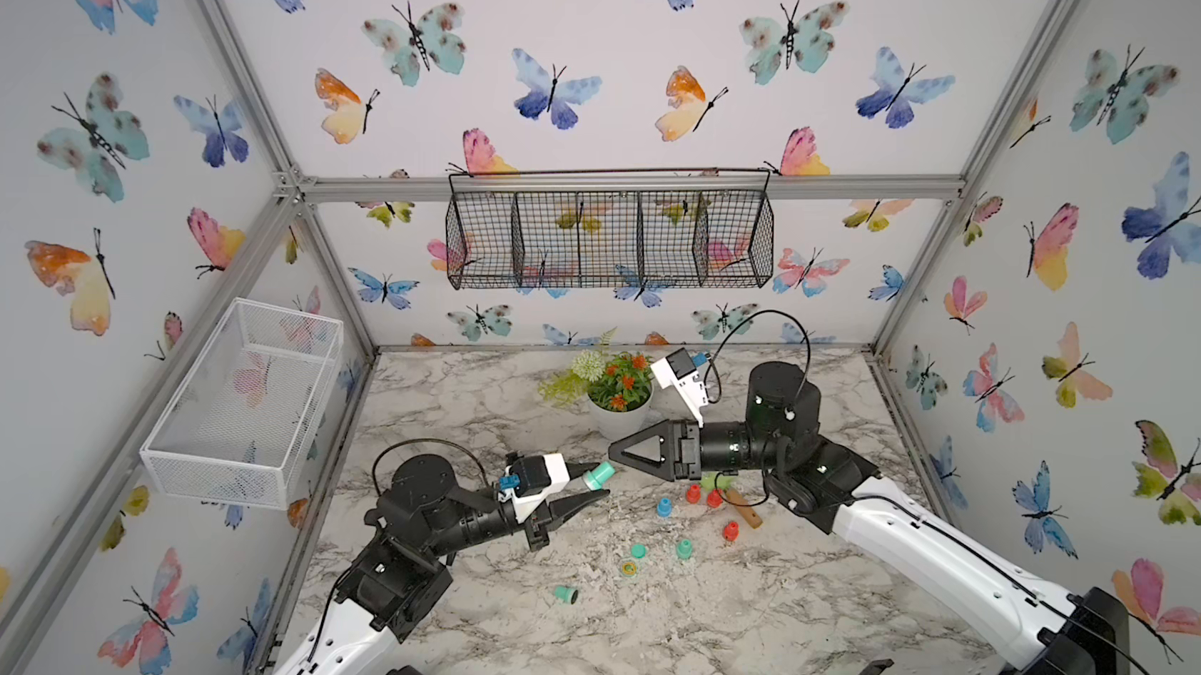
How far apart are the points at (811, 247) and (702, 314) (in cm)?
26.1
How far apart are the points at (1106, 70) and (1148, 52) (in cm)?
4.9
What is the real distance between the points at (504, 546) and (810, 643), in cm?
51.7
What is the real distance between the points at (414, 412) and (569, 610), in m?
0.528
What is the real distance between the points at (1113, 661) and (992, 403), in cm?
60.6
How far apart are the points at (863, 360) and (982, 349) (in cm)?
29.0
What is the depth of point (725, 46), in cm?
80.7
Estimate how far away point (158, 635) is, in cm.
69.1
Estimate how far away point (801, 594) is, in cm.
88.2
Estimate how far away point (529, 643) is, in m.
0.835
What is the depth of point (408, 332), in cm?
124.5
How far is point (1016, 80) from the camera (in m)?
0.821
